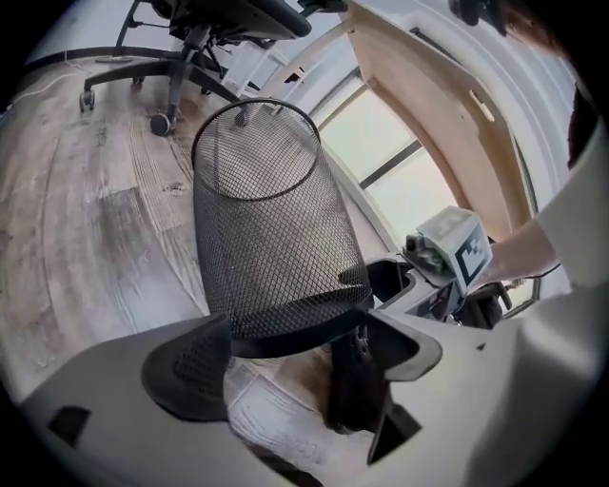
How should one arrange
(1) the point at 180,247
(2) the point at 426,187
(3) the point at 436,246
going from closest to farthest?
(3) the point at 436,246
(1) the point at 180,247
(2) the point at 426,187

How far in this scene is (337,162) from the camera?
1124mm

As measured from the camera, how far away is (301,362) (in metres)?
0.23

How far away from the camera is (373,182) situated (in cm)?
124.2

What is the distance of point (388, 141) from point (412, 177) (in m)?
0.40

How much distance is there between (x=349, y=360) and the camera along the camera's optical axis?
0.791 feet

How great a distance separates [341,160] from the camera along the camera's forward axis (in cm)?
132.5

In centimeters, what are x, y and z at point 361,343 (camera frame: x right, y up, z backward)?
(12.6, -21.5, -25.6)

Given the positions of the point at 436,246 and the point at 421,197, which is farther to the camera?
the point at 421,197

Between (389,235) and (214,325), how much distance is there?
1277 mm

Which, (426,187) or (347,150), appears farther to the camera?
(347,150)

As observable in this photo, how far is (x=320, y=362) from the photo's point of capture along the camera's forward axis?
25.3 centimetres

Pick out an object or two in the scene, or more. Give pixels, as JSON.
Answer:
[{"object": "office chair", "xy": [209, 19]}, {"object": "wastebasket", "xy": [266, 238]}]

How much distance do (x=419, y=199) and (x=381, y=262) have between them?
1.41m

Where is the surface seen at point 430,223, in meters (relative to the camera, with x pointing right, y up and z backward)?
(0.178, 0.028, -0.159)

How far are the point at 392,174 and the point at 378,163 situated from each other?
17.4 centimetres

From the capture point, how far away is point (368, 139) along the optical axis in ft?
3.69

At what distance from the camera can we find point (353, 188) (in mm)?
1090
